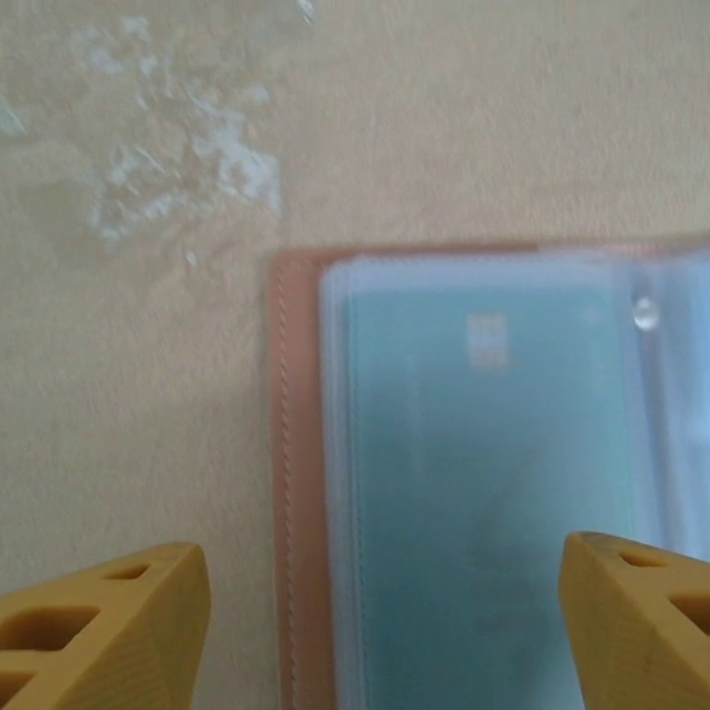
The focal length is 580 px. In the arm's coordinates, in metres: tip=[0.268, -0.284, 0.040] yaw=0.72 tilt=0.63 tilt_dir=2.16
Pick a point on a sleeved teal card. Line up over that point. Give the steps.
Sleeved teal card: at (491, 490)
Going straight down, the gripper lands at: (371, 547)
Offset right in the picture ~ 0.023 m
Offset up in the picture ~ 0.011 m
Picture right, in the arm's axes = (cos(yaw), sin(yaw)) = (cos(0.72), sin(0.72)) = (0.752, 0.659)
Picture up, in the arm's axes = (-sin(yaw), cos(yaw)) = (-0.659, 0.752)
Move = offset right * picture right + offset up * picture up = 0.023 * (0.752, 0.659) + 0.011 * (-0.659, 0.752) = (0.010, 0.023) m
New position = tip + move = (0.268, -0.284) + (0.010, 0.023) = (0.278, -0.261) m
Distance to move = sqrt(0.010**2 + 0.023**2) = 0.025 m
Already lined up (within 0.02 m)? 0.025 >= 0.02, so no
